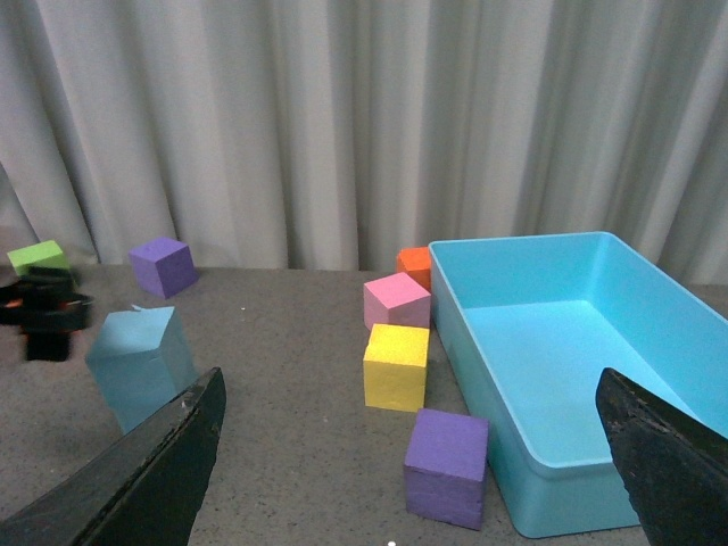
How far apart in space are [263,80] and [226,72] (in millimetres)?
47

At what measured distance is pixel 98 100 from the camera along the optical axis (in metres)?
0.568

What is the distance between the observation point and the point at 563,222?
69.9 cm

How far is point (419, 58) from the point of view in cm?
55.6

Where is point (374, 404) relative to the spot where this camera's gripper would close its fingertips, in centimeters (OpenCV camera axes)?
(0.2, 10.4, 35.5)

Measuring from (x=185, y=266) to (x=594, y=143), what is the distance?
597 millimetres

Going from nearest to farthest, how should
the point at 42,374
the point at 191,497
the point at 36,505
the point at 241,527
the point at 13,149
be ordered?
1. the point at 36,505
2. the point at 191,497
3. the point at 241,527
4. the point at 42,374
5. the point at 13,149

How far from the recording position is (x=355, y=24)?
0.563 m

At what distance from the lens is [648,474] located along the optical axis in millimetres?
84

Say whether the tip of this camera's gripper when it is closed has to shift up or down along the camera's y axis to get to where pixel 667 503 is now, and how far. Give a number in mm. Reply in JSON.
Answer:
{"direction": "down", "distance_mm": 17}

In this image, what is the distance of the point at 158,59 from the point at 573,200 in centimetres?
60.9

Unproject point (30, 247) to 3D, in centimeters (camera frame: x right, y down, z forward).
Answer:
(-48.6, -4.5, 65.2)

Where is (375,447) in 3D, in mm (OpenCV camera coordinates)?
(10, 155, 414)

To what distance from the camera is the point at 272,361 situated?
52.1 centimetres

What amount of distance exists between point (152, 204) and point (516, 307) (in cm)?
53.6

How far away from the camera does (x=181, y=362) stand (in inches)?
16.31

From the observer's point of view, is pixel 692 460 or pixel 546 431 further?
pixel 546 431

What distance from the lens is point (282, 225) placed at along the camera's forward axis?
2.270 feet

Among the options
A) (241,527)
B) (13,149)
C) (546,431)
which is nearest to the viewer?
(241,527)

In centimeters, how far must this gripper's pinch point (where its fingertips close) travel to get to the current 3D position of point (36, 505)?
6.6

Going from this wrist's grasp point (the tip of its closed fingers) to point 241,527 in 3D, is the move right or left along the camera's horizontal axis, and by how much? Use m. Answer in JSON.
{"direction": "left", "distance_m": 0.104}

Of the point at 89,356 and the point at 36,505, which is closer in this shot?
the point at 36,505

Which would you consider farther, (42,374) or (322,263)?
(322,263)

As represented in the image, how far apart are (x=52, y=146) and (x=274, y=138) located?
12.33 inches

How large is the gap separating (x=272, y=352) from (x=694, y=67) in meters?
0.623

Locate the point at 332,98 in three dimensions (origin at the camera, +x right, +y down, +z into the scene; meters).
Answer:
(-0.041, -0.229, 0.573)

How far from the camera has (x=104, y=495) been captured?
6.3 cm
